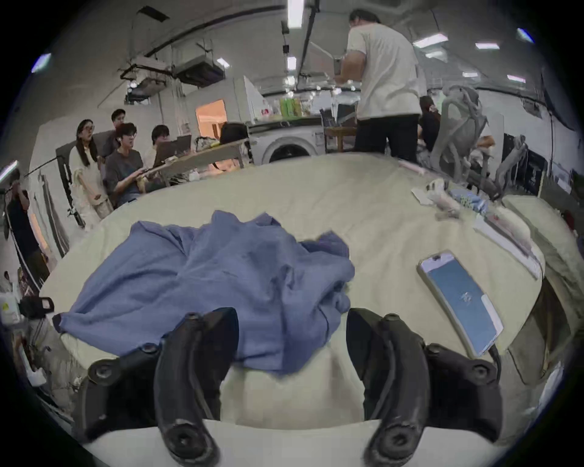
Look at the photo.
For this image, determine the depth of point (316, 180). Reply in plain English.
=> 54 cm or so.
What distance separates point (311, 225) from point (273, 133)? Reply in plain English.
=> 115 cm
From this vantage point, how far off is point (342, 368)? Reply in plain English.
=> Somewhere near 12 cm.
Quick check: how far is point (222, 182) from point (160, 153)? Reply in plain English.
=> I get 81 cm.
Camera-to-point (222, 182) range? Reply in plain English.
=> I'd estimate 74 cm.
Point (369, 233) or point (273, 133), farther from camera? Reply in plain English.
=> Point (273, 133) is further away.
